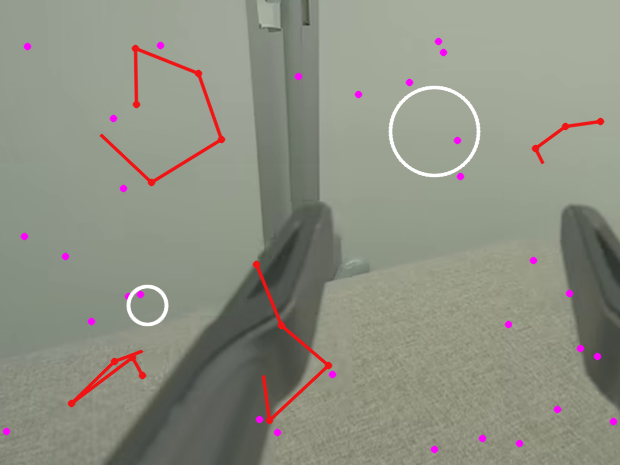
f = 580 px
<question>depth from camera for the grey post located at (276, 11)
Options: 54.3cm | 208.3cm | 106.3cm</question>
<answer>54.3cm</answer>
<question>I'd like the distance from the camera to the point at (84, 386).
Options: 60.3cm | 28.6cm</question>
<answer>28.6cm</answer>
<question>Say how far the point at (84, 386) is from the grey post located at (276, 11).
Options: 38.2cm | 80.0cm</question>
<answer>38.2cm</answer>
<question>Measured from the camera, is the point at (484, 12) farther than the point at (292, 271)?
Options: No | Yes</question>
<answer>Yes</answer>
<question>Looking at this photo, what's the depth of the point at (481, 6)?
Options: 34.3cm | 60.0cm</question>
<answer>60.0cm</answer>
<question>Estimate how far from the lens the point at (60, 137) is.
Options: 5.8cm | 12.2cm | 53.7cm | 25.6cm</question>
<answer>53.7cm</answer>
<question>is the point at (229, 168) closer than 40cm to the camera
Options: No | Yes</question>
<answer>No</answer>
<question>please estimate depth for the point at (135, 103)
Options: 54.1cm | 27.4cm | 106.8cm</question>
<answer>54.1cm</answer>
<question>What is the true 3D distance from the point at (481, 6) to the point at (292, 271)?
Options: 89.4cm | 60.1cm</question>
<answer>60.1cm</answer>
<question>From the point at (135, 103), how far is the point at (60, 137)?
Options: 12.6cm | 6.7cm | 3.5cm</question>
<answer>6.7cm</answer>
